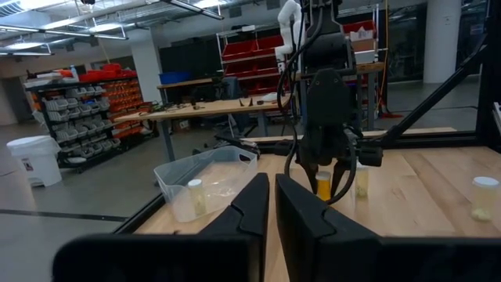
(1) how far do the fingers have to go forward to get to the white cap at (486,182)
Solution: 23 centimetres
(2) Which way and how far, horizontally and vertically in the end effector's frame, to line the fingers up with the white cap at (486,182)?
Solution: Right by 33 centimetres; down by 12 centimetres
